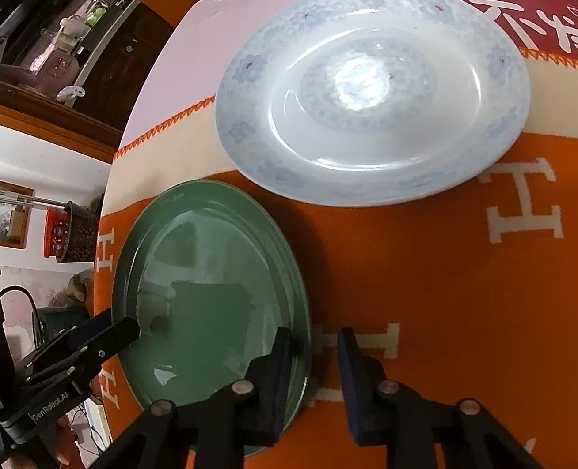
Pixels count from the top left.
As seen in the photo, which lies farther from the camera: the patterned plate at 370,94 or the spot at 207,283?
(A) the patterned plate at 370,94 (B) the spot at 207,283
B
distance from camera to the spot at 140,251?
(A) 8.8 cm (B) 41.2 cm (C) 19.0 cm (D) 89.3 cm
C
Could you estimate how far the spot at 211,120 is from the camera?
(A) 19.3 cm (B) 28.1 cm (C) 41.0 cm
A
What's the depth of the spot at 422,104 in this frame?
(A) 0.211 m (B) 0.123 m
B
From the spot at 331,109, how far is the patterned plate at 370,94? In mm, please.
25 mm.
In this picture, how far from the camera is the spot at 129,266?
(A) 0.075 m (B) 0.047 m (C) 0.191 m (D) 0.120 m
C
